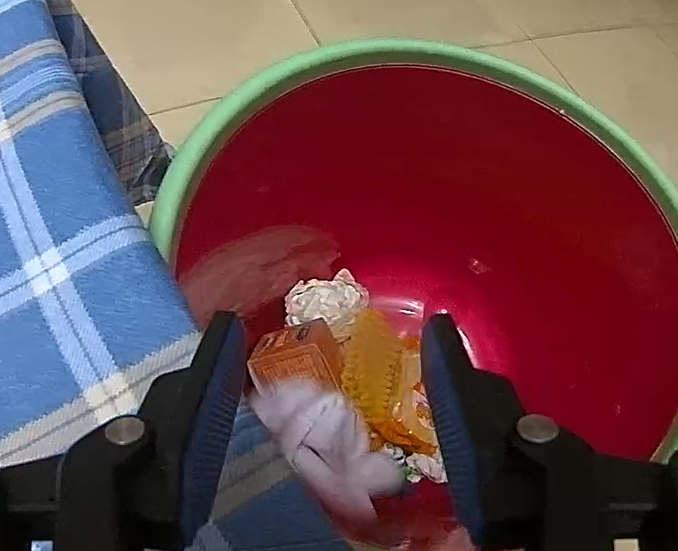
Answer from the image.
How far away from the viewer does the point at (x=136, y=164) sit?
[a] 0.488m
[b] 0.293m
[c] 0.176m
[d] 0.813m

a

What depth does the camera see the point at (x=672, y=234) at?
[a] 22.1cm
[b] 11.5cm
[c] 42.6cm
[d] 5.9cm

a

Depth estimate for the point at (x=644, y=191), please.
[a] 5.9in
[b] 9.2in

b

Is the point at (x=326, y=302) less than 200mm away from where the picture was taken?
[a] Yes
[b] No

b

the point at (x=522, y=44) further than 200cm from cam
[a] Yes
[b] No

b

